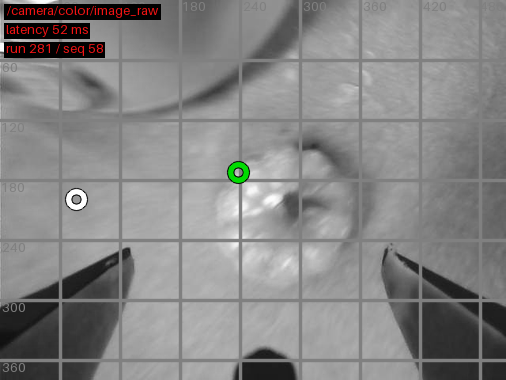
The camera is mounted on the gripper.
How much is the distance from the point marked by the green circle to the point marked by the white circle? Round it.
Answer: Roughly 0.14 metres.
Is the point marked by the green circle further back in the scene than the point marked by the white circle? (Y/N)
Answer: N.
